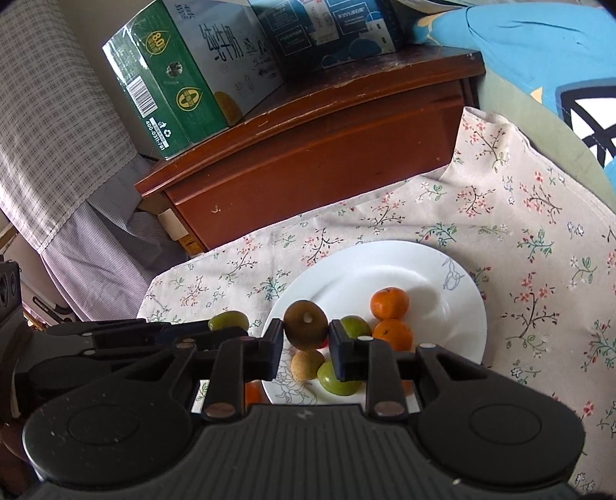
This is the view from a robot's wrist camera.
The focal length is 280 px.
> Is the brown kiwi located at (305, 324) set back farther from the camera than the brown fruit located at (307, 365)? Return a boolean.
False
> Need the closer of point (350, 95) and point (226, 292) to the camera.
Point (350, 95)
> Which one's further back, the plate located at (454, 323) or point (401, 21)?
Point (401, 21)
> Is point (496, 276) more in the foreground than point (233, 467)? Return a boolean.
False
